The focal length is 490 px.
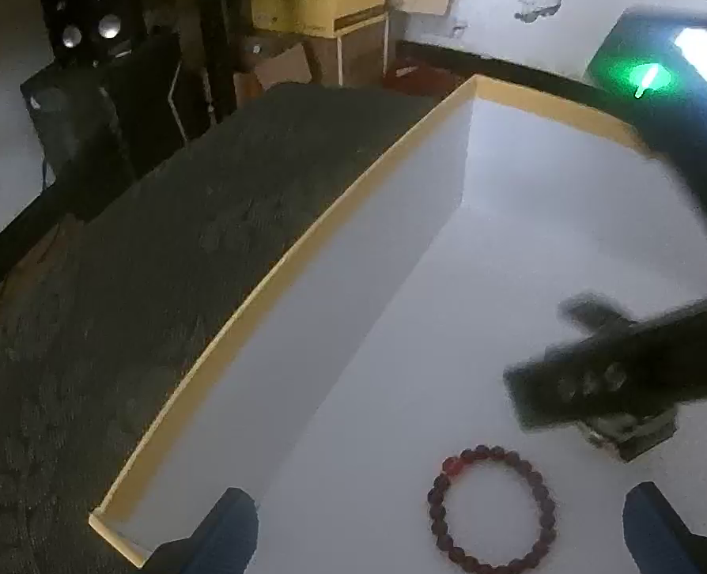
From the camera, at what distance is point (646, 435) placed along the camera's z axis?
198mm

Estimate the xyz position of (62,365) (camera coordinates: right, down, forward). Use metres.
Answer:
(-0.202, 0.045, 0.285)

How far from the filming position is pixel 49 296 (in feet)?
1.085

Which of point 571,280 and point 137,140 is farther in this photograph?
point 137,140

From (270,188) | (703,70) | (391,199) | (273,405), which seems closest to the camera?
(703,70)

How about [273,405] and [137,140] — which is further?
[137,140]

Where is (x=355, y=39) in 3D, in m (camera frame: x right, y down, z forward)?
(-0.019, -0.688, 1.220)

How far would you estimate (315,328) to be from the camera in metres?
0.216

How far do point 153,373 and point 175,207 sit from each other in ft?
0.536

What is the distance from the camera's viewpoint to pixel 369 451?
23.3 centimetres

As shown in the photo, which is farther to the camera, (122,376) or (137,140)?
(137,140)

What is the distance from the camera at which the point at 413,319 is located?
0.945ft

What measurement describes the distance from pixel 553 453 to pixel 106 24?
1028mm

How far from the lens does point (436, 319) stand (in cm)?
28.7

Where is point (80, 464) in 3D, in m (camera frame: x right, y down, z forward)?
(-0.164, 0.094, 0.237)

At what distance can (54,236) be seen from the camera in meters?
1.147

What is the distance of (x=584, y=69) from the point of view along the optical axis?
4.397 feet

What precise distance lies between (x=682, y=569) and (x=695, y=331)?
0.051m

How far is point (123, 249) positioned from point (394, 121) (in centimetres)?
27.7

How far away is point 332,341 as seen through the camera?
23.9 cm

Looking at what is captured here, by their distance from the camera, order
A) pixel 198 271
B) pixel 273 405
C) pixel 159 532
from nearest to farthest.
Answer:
pixel 159 532, pixel 273 405, pixel 198 271

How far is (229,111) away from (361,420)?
856 millimetres

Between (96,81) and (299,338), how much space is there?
873 millimetres
